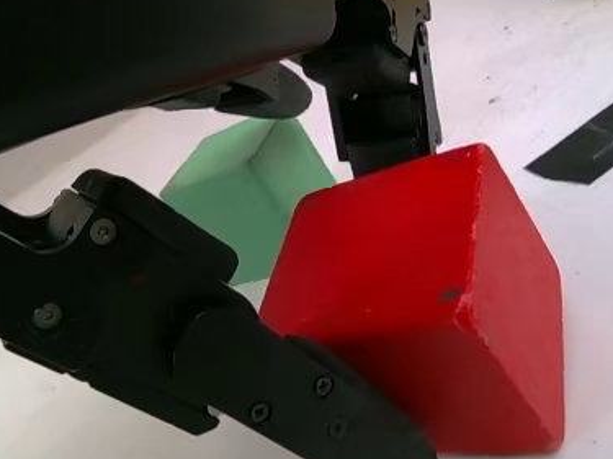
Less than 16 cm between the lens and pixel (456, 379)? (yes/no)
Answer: Yes.
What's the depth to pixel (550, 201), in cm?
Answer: 19.2 cm.
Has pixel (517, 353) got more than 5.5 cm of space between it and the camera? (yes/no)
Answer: Yes.
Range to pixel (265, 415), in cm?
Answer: 9.6 cm.
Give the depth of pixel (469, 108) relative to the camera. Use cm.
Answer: 26.4 cm.
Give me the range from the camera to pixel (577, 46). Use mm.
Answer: 260 mm.
